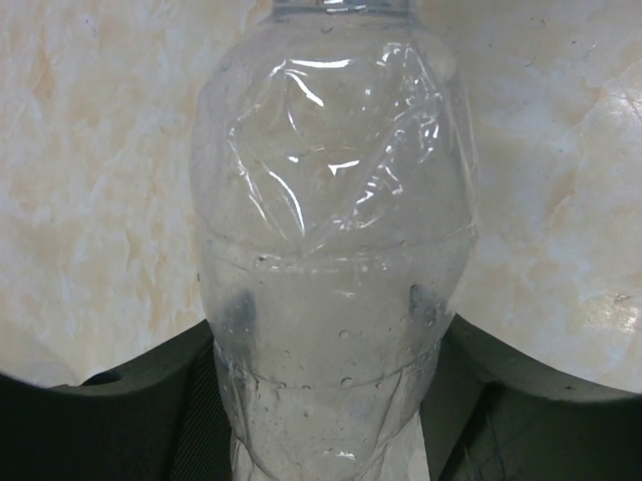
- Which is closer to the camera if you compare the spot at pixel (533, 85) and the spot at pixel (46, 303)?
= spot at pixel (533, 85)
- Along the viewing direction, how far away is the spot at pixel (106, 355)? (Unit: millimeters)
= 304
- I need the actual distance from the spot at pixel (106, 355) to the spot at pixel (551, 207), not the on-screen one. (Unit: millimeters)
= 292
